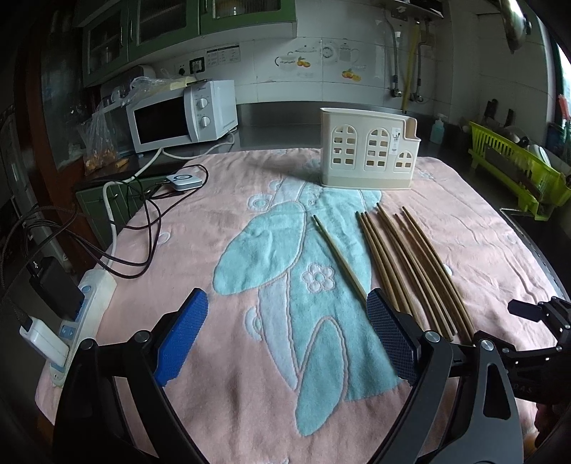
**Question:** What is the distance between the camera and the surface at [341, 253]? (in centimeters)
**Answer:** Roughly 26.3 cm.

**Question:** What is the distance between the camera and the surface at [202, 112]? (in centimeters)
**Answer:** Roughly 69.2 cm.

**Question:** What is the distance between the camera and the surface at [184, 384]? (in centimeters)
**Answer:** Roughly 13.9 cm.

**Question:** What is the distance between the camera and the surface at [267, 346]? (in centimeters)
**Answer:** Roughly 17.6 cm.

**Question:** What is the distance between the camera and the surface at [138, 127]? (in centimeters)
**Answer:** Roughly 72.0 cm.

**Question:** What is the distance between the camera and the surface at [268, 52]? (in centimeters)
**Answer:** Roughly 81.9 cm.

